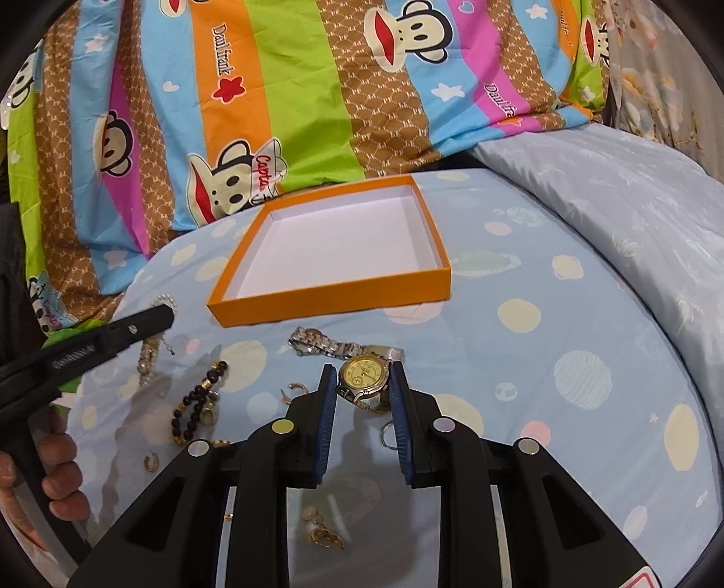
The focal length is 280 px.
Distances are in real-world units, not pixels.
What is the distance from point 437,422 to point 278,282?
235 millimetres

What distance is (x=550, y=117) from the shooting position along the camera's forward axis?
418 millimetres

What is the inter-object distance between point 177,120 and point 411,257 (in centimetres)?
53.0

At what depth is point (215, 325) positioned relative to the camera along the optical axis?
249 millimetres

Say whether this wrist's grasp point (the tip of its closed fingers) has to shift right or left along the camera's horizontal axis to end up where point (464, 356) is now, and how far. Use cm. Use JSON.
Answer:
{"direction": "right", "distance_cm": 6.6}

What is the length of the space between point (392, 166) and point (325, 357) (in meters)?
0.389

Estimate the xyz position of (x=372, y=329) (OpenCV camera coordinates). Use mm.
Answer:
(6, 19, 211)

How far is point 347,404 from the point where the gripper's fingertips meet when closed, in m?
0.050

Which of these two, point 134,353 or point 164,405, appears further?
point 134,353

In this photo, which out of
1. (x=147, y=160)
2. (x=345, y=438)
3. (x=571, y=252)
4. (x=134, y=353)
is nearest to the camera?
(x=345, y=438)

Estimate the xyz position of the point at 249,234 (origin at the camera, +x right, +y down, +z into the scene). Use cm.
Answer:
(-13.9, -8.5, 31.1)

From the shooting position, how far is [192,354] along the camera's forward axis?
22.8 cm

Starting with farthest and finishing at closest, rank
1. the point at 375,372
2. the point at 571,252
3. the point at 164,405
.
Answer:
1. the point at 571,252
2. the point at 164,405
3. the point at 375,372

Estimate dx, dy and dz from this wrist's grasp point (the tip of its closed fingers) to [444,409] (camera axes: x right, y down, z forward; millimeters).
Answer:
(47, 26, 25)

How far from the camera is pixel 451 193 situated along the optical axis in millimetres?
347

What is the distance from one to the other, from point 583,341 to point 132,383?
1.365 ft

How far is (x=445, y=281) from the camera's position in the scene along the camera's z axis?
20.3cm

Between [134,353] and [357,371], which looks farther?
[134,353]

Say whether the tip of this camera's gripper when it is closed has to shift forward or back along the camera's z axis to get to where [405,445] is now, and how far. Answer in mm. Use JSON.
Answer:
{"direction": "back", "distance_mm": 57}

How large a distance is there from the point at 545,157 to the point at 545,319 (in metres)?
0.313

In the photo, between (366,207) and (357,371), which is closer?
(357,371)

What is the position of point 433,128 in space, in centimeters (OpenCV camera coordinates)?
(12.3, -31.3, 41.6)

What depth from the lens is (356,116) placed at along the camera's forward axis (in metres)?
0.435

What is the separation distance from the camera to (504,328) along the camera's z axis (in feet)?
0.609

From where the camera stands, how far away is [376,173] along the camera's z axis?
45.0 centimetres

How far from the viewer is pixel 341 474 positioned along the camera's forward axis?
0.453 ft

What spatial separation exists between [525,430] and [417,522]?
0.262 ft
